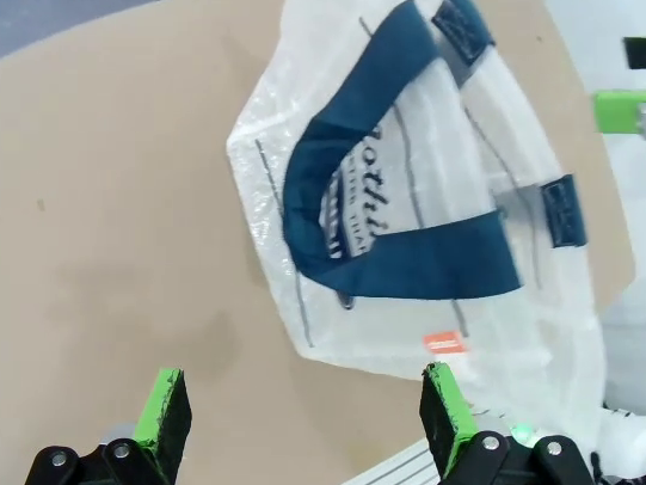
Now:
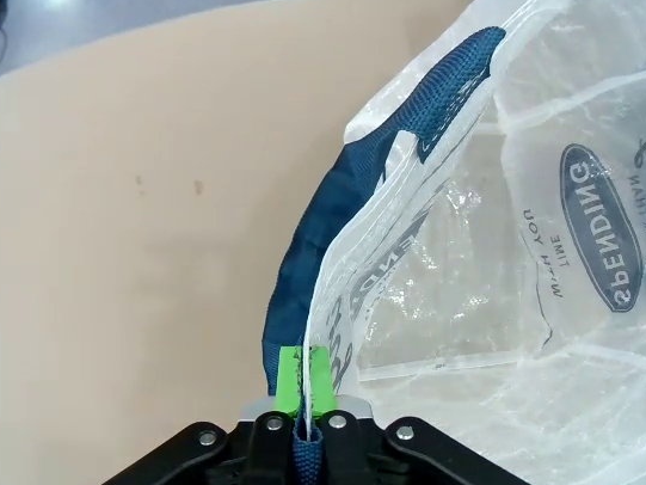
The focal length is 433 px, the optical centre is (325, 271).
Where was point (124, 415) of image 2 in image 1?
[16, 428]
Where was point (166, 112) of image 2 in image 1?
[8, 143]
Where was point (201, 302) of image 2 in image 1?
[58, 310]
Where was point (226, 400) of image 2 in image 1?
[97, 397]
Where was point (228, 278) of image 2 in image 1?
[78, 284]
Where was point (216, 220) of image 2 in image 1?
[60, 233]
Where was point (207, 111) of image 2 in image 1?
[41, 135]
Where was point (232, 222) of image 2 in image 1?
[73, 232]
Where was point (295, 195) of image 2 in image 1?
[125, 197]
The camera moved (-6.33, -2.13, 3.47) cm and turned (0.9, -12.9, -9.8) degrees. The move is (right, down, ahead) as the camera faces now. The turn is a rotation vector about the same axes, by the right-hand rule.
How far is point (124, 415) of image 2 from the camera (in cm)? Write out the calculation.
In image 1: (16, 428)
Lens distortion: too large to triangulate
Estimated depth: about 37.5 cm
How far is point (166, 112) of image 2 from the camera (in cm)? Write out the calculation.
In image 1: (8, 143)
Lens distortion: too large to triangulate
Estimated depth: about 38.1 cm
